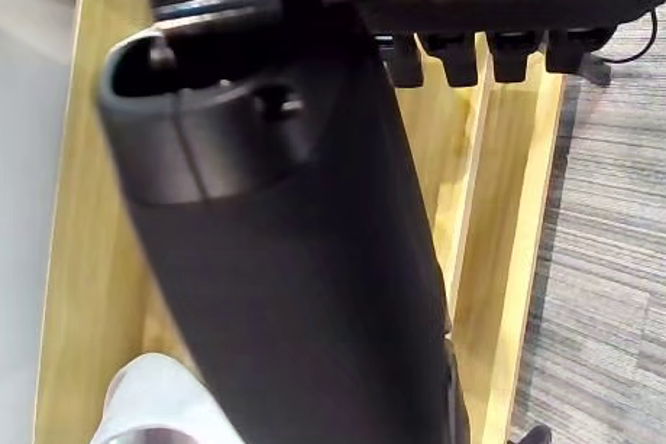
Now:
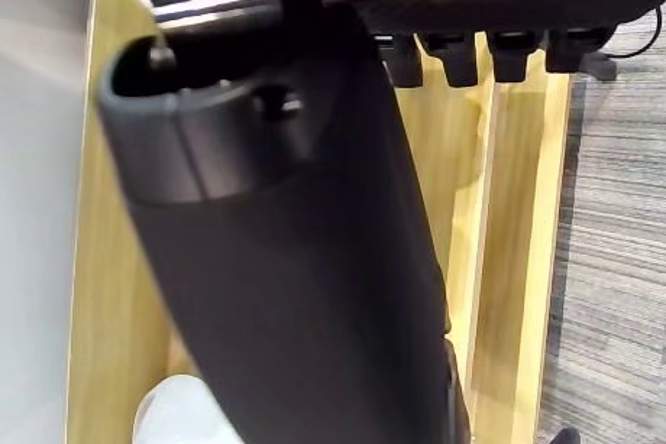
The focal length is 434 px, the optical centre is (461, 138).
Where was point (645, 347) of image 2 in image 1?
[620, 351]
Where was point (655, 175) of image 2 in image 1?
[641, 182]
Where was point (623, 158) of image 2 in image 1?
[611, 162]
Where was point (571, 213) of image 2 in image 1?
[556, 214]
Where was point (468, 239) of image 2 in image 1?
[450, 235]
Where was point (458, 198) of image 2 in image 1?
[442, 195]
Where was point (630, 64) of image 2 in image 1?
[624, 69]
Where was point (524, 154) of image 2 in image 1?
[513, 153]
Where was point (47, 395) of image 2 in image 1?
[18, 366]
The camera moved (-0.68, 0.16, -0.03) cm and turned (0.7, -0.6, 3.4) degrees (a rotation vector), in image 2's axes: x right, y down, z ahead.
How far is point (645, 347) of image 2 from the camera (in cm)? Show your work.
Match in image 1: (620, 351)
Lens distortion: small
With the camera's turn undone = (620, 351) rotated by (-0.7, 0.6, -3.4) degrees = (639, 348)
Disparity in x = 639 − 645 = -6 px, too small to triangulate
Depth ≈ 55.8 cm
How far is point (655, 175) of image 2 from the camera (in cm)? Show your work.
Match in image 1: (641, 182)
Lens distortion: small
With the camera's turn undone = (641, 182) rotated by (-0.7, 0.6, -3.4) degrees = (649, 177)
Disparity in x = 649 − 655 = -6 px, too small to triangulate
Depth ≈ 56.3 cm
